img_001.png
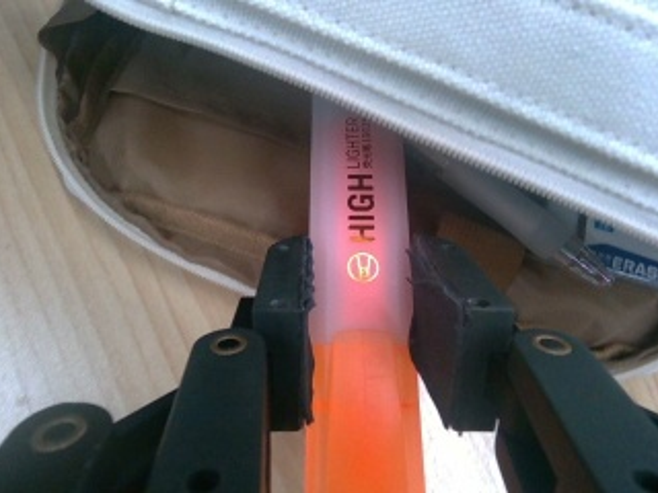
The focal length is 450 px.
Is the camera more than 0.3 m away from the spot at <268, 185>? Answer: no
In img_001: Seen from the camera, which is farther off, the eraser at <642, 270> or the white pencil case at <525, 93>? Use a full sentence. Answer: Between the eraser at <642, 270> and the white pencil case at <525, 93>, the object deeper in the scene is the eraser.
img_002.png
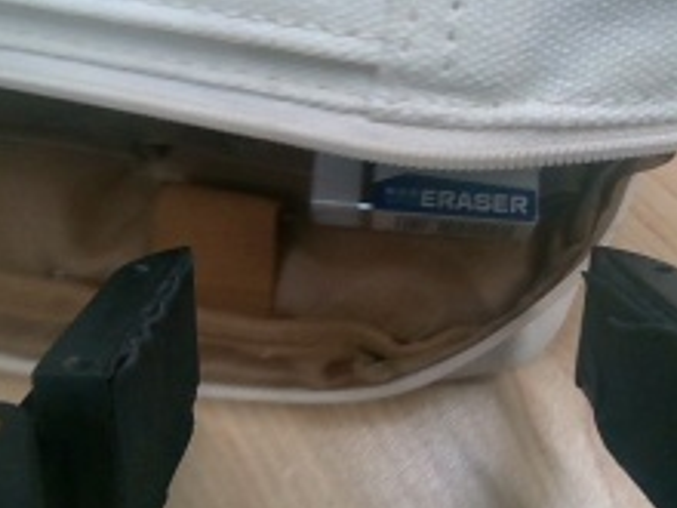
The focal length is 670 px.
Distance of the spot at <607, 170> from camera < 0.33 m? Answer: yes
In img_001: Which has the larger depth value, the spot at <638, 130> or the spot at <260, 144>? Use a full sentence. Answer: Ranking the spot at <638, 130> and the spot at <260, 144> by depth, the farther comes out as the spot at <260, 144>.
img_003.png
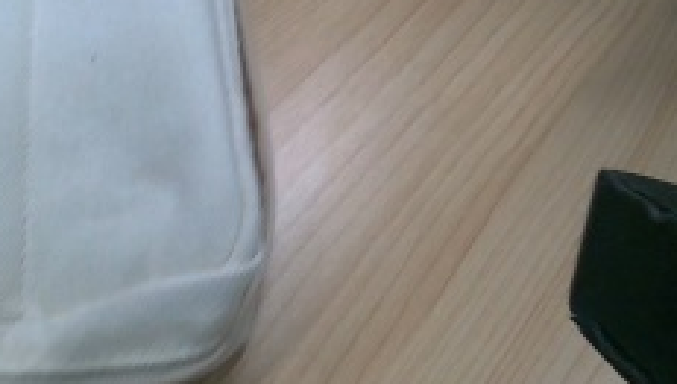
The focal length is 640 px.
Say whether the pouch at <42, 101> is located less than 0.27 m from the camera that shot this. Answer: yes
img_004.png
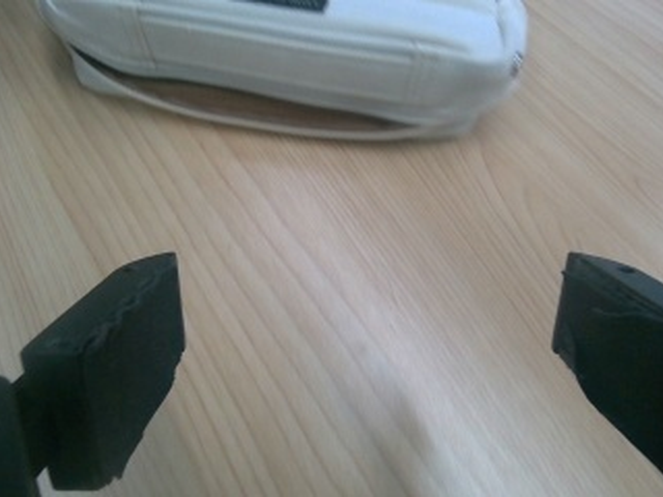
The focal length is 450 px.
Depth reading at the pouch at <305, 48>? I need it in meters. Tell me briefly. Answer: The depth at the pouch at <305, 48> is 0.181 m.
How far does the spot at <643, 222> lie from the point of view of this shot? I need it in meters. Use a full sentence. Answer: The spot at <643, 222> lies at roughly 0.203 m from the camera.
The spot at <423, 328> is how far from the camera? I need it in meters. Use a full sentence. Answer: The spot at <423, 328> has a depth from the camera of 0.175 m.
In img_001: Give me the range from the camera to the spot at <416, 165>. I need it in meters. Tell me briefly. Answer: The depth of the spot at <416, 165> is 0.142 m.
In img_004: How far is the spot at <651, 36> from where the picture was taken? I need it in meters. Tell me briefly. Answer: The spot at <651, 36> sits 0.264 m from the camera.
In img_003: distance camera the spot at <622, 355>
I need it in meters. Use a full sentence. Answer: Measured from the camera, the spot at <622, 355> is 0.088 m away.
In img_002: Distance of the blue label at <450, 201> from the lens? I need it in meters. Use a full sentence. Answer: Along the camera's viewing axis, the blue label at <450, 201> is 0.128 m out.
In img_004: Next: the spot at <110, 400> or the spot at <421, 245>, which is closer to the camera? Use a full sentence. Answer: Out of the spot at <110, 400> and the spot at <421, 245>, closest to the camera is the spot at <110, 400>.
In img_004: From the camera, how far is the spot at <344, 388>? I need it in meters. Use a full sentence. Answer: Relative to the camera, the spot at <344, 388> sits at a depth of 0.163 m.
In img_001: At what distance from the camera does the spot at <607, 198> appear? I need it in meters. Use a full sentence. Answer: The picture puts the spot at <607, 198> at a depth of 0.084 m.
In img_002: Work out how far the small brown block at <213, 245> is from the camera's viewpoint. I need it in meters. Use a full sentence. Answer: The depth at the small brown block at <213, 245> is 0.130 m.
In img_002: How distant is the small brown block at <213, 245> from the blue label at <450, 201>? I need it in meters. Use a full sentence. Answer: Measured point to point, the blue label at <450, 201> and the small brown block at <213, 245> are 0.046 m apart.
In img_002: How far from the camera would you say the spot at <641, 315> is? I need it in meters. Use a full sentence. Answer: The z-distance from the camera to the spot at <641, 315> is 0.083 m.
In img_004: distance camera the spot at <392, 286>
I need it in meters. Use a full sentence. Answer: The distance from the camera to the spot at <392, 286> is 0.182 m.
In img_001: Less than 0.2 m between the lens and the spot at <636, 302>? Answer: yes
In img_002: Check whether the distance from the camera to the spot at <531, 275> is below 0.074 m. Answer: no
